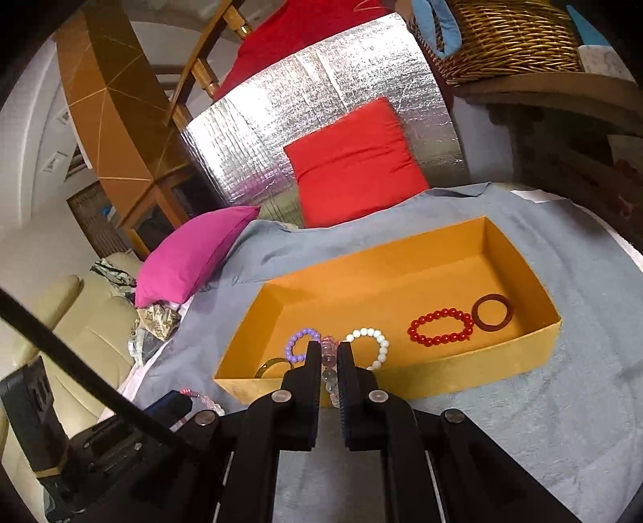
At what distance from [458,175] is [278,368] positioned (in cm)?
88.2

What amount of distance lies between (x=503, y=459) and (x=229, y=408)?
13.61 inches

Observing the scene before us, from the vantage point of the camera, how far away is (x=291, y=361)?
310 mm

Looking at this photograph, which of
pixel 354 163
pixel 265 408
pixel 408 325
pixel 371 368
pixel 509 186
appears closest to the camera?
pixel 265 408

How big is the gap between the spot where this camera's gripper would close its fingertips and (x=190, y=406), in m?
0.14

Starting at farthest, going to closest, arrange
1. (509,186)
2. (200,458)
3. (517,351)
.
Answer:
(509,186) > (517,351) > (200,458)

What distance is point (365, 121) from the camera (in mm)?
667

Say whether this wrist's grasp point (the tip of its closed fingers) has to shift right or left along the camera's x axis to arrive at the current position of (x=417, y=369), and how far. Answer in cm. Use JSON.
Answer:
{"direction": "right", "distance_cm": 6.9}

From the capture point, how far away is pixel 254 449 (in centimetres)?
5.4

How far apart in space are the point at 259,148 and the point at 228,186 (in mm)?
229

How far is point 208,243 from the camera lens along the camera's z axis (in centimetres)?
58.2

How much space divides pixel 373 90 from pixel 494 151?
50.4 cm

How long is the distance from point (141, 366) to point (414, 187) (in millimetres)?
990

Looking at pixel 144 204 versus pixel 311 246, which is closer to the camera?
pixel 311 246

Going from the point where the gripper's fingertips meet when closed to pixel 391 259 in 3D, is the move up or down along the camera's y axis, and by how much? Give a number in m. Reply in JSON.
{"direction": "up", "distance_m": 0.071}

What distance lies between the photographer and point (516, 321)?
201mm

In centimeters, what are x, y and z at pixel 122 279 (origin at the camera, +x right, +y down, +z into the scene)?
(-88.9, -2.0, 80.9)

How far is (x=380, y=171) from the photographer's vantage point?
0.65 metres

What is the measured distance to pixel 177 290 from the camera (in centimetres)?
48.7

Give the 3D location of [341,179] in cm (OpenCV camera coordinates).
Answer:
(4.8, -31.5, 70.4)

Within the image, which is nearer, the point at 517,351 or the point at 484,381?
the point at 517,351

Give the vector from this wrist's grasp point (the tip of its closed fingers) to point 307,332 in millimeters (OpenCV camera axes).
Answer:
(-27, 32, 209)

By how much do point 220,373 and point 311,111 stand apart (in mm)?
852

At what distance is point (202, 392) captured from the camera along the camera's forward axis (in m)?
0.35

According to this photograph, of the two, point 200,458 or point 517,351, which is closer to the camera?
point 200,458

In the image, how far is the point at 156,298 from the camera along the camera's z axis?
0.56 metres

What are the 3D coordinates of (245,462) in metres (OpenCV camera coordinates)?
(-0.021, 0.047, 0.049)
